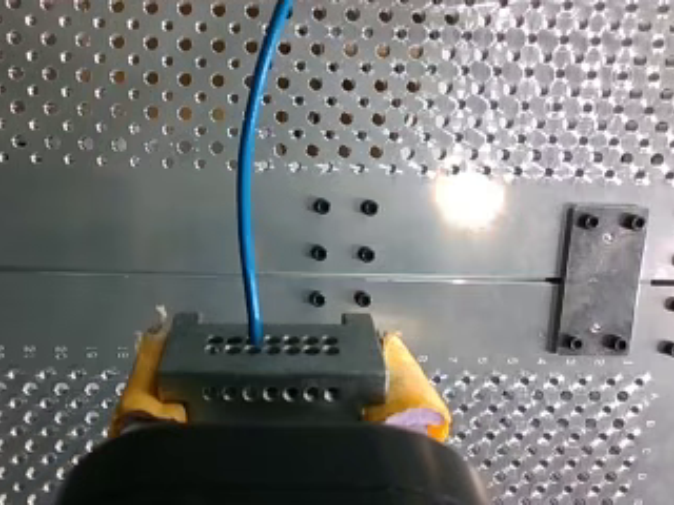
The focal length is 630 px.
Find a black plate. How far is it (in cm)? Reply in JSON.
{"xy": [603, 278], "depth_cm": 41.4}
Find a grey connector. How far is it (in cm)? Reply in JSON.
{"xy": [272, 365], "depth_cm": 11.3}
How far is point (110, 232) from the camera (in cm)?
40.2
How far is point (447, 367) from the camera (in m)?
0.427
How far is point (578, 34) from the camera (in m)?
0.388
